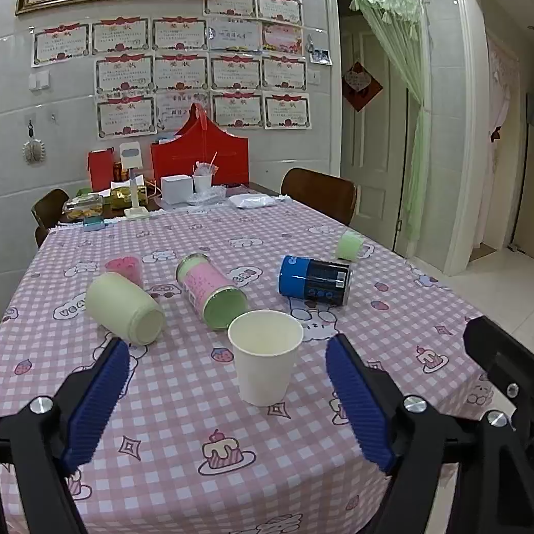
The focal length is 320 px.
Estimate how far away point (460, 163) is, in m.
1.72
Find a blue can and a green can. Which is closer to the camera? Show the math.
Blue can: at (313, 278), depth ≈ 46.6 cm
Green can: at (211, 289), depth ≈ 42.1 cm
Comparison: 42.1 < 46.6
Answer: green can
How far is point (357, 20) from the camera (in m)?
1.87
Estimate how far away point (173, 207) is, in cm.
104.3
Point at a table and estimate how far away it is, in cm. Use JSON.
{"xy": [172, 407], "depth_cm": 31.1}
